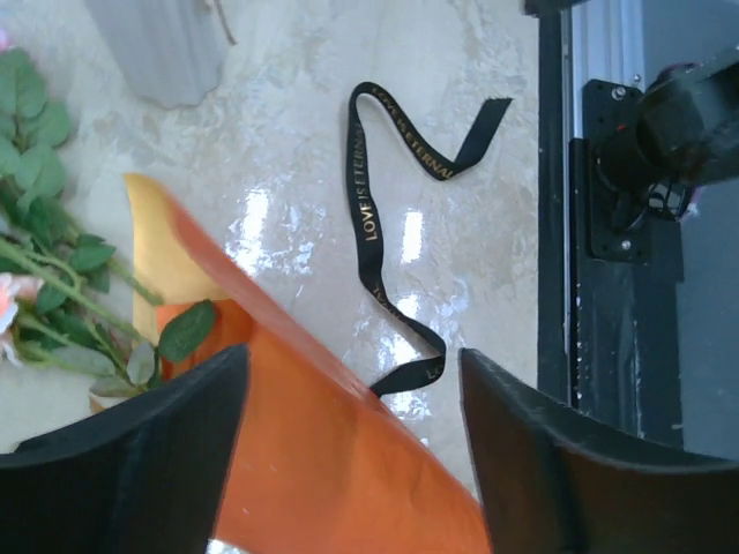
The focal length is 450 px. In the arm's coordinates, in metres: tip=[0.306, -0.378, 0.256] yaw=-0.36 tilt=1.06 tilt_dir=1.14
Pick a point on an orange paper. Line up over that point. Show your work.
Orange paper: at (329, 478)
Going straight down, the gripper lands at: (324, 368)
Error right in the image ≈ 0.005 m
Error up in the image ≈ -0.076 m
Image right, in the arm's axes = (cos(yaw), sin(yaw)) = (cos(-0.36), sin(-0.36)) = (0.936, -0.352)
Image up, in the arm's axes = (-sin(yaw), cos(yaw)) = (0.352, 0.936)
Move = error right * image right + error up * image up = 0.005 * (0.936, -0.352) + (-0.076) * (0.352, 0.936) = (-0.022, -0.073) m
New position = tip + move = (0.306, -0.378) + (-0.022, -0.073) = (0.284, -0.451) m
Length of the move = sqrt((-0.022)^2 + (-0.073)^2) = 0.076 m
Lined up already (within 0.02 m)? 0.076 >= 0.02, so no
